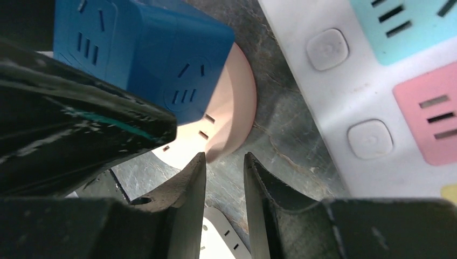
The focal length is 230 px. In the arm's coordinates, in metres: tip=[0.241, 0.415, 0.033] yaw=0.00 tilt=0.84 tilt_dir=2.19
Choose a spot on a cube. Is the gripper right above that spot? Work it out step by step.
Cube: pixel (145, 48)
Going straight down, the gripper lands at: (225, 155)
Offset right in the image ≈ 0.006 m, after correcting for the viewing angle (in raw pixels, the point is left of the landing spot)
Offset up in the image ≈ 0.060 m
Image right, in the arm's axes = (cos(yaw), sin(yaw)) = (cos(0.00), sin(0.00)) = (1.000, 0.000)
Image up, in the arm's axes = (-sin(yaw), cos(yaw)) = (0.000, 1.000)
Move = offset right * image right + offset up * image up = 0.006 * (1.000, 0.000) + 0.060 * (0.000, 1.000) = (0.006, 0.060) m
Target = tip + move = (0.241, 0.415) + (0.006, 0.060) = (0.247, 0.475) m
Length of the move = sqrt(0.006^2 + 0.060^2) = 0.060 m
Lined up (within 0.02 m)? 0.060 >= 0.02, so no
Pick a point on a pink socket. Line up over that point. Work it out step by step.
Pink socket: pixel (232, 103)
Going straight down, the gripper lands at: (225, 155)
Offset right in the image ≈ 0.006 m
Offset up in the image ≈ 0.034 m
Image right, in the arm's axes = (cos(yaw), sin(yaw)) = (cos(0.00), sin(0.00)) = (1.000, 0.000)
Image up, in the arm's axes = (-sin(yaw), cos(yaw)) = (0.000, 1.000)
Move = offset right * image right + offset up * image up = 0.006 * (1.000, 0.000) + 0.034 * (0.000, 1.000) = (0.006, 0.034) m
Target = tip + move = (0.241, 0.415) + (0.006, 0.034) = (0.247, 0.449) m
Length of the move = sqrt(0.006^2 + 0.034^2) = 0.035 m
Already lined up (within 0.02 m)? 0.035 >= 0.02, so no
